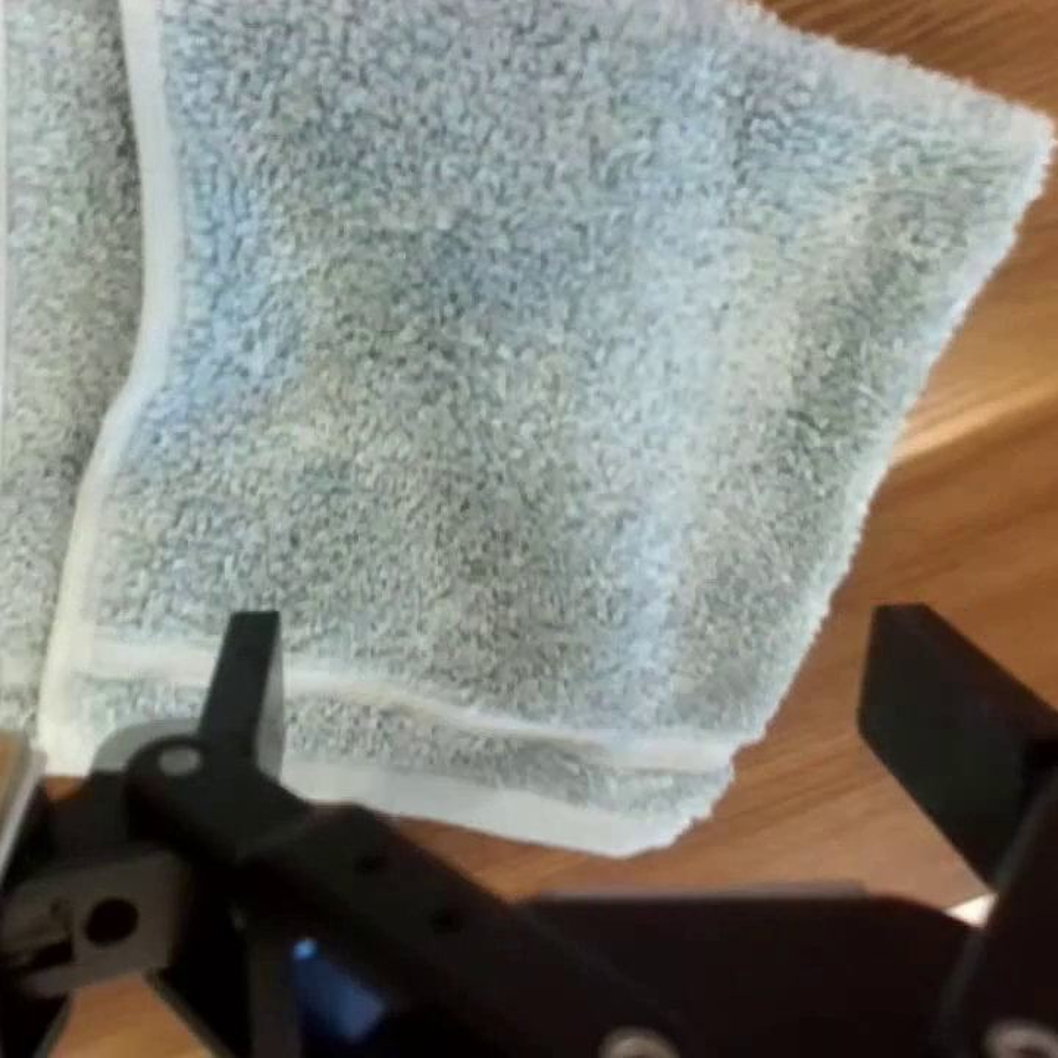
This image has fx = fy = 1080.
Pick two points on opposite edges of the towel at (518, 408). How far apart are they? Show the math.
Real size ≈ 15.0 cm
Edges: (129, 362), (889, 453)
Apparent size = √((889 - 129)² + (453 - 362)²) = 765 px
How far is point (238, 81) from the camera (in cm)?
17.3
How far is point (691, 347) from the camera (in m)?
0.205
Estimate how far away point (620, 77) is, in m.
0.179
